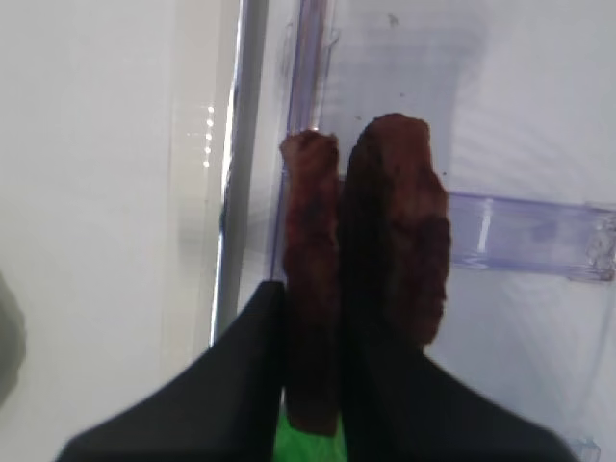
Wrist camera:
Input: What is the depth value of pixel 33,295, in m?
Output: 0.203m
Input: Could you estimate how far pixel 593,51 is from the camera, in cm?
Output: 20.1cm
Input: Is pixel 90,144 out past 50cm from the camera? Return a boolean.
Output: false
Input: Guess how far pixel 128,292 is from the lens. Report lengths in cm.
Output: 20.6cm
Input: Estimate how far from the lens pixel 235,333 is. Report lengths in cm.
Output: 9.0cm
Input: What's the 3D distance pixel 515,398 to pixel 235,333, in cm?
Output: 20.3cm
